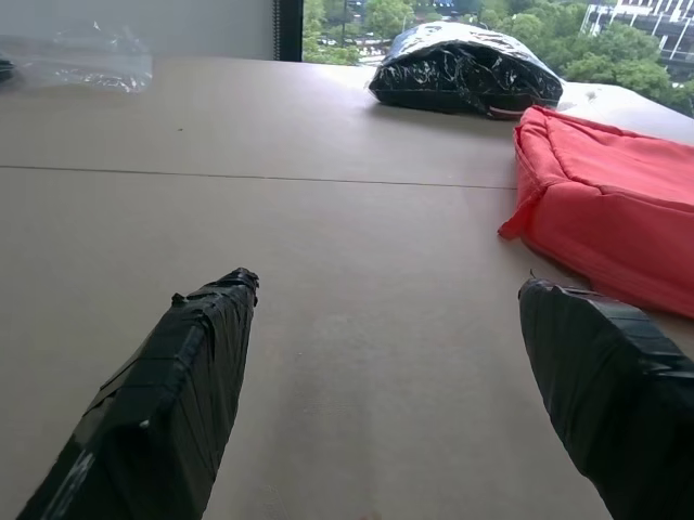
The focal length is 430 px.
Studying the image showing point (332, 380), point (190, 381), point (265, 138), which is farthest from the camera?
point (265, 138)

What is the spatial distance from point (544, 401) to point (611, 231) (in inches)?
6.00

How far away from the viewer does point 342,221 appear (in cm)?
25.1

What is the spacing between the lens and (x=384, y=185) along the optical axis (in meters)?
0.295

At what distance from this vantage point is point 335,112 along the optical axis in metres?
0.424

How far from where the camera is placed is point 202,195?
26.5 centimetres

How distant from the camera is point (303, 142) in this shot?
0.351 m

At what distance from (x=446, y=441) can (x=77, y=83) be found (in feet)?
1.504

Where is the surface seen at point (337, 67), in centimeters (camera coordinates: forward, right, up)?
(57.3, -0.6, 26.2)

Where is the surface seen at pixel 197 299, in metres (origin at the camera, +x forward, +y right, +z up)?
(0.081, -0.027, -0.007)

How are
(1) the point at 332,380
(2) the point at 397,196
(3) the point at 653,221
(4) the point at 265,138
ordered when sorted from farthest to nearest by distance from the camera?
(4) the point at 265,138, (2) the point at 397,196, (3) the point at 653,221, (1) the point at 332,380

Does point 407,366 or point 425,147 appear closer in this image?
point 407,366

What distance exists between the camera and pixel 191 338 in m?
0.067

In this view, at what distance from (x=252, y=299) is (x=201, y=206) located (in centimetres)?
17.0

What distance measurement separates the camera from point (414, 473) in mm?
126

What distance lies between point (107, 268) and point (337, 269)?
108 mm

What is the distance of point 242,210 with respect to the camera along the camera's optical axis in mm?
254

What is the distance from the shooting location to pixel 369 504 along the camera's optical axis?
0.389ft

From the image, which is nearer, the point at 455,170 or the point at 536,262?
the point at 536,262

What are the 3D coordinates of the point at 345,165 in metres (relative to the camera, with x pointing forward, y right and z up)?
(0.319, 0.003, 0.072)

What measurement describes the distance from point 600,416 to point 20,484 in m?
0.143

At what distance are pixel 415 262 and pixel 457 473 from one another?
4.52 inches

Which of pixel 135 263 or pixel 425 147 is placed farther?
pixel 425 147
